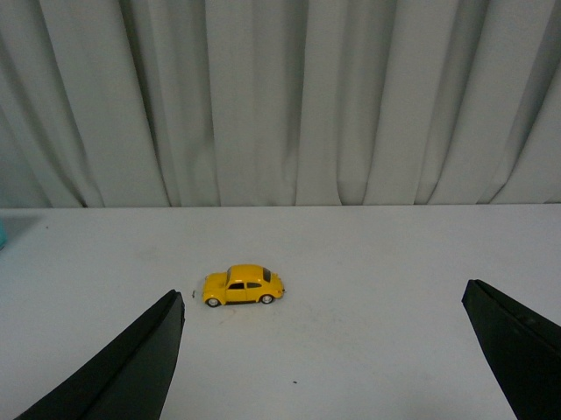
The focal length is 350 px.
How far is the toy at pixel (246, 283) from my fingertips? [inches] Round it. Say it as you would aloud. twelve inches
